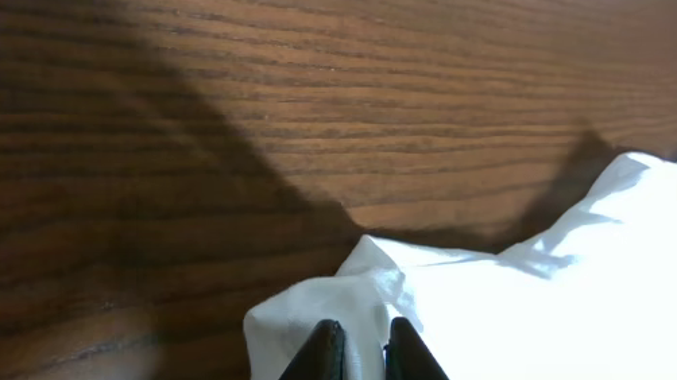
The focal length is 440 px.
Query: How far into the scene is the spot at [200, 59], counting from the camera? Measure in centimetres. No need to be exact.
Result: roughly 12 centimeters
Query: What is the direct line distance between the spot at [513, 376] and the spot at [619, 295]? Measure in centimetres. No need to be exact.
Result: roughly 12 centimeters
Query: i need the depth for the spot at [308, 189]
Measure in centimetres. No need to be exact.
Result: roughly 14 centimeters
